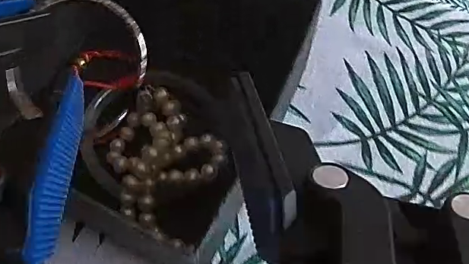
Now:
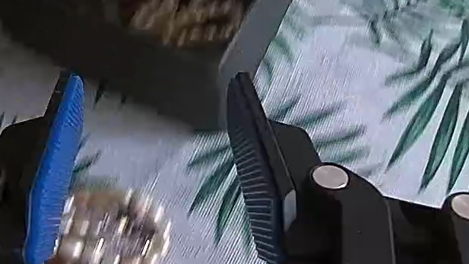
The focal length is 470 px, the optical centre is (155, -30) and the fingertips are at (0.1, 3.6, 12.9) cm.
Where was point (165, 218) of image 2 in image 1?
out of view
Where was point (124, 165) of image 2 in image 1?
out of view
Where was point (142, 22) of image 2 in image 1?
[119, 162]
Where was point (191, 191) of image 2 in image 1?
out of view
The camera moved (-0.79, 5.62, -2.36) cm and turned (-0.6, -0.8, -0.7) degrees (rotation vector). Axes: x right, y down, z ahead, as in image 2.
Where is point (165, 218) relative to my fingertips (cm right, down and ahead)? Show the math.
In image 1: out of view, so can't triangulate
Depth by eye ≈ 16.4 cm
Right of the camera ≈ 0.4 cm
Down from the camera ≈ 9.6 cm
Offset = (right, down, depth) − fingertips = (0.4, 9.6, 16.4) − (0.1, 3.6, 12.9) = (0.3, 6.0, 3.5) cm
Would the fingertips close on that exact spot? no
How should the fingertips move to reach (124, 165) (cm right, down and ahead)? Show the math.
In image 1: out of view, so can't triangulate
Depth by eye ≈ 18.3 cm
Right of the camera ≈ -1.3 cm
Down from the camera ≈ 8.1 cm
Offset = (right, down, depth) − fingertips = (-1.3, 8.1, 18.3) − (0.1, 3.6, 12.9) = (-1.4, 4.5, 5.4) cm
Would the fingertips close on that exact spot? no
